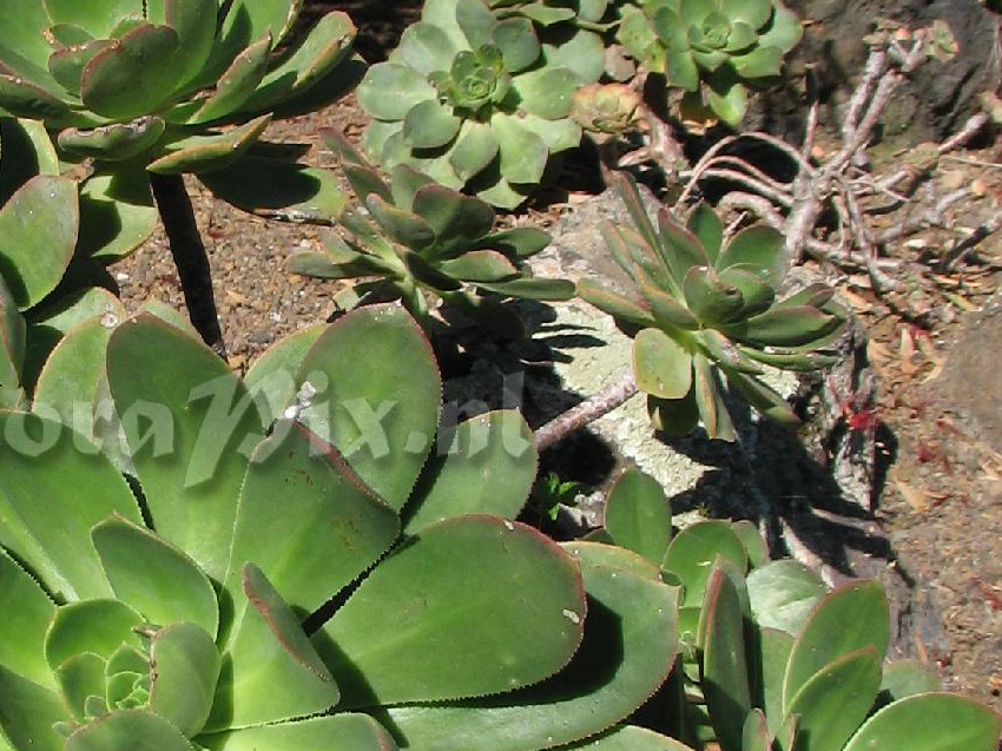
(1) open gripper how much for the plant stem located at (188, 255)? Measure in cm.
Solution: 1.1 centimeters
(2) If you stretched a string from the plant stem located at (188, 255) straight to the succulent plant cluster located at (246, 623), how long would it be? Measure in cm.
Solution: 19.8 centimeters
